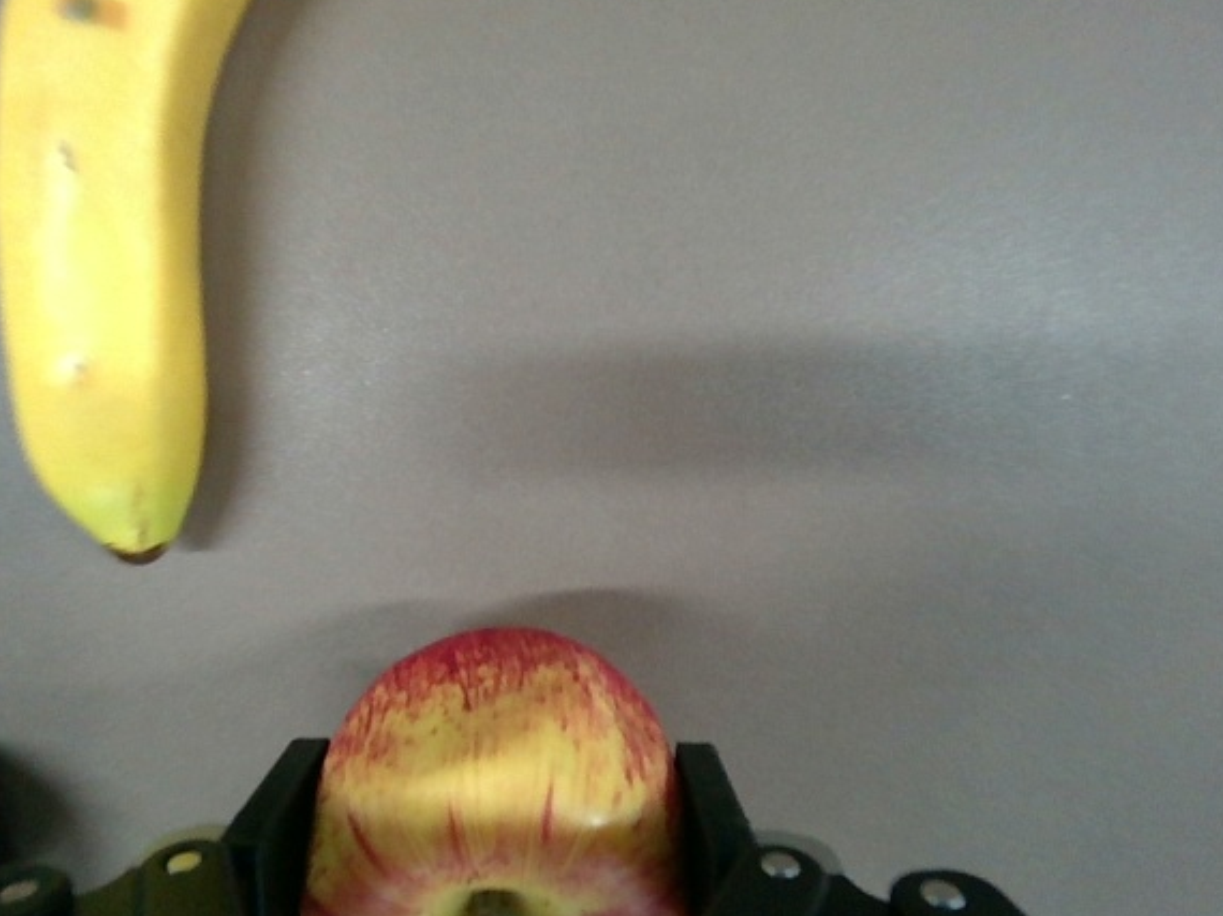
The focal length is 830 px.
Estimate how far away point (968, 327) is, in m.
0.20
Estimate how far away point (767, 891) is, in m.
0.11
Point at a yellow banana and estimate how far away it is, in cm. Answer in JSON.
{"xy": [110, 52], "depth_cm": 15.1}
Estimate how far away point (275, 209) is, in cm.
19.2
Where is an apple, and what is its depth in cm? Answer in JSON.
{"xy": [496, 848], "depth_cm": 11.9}
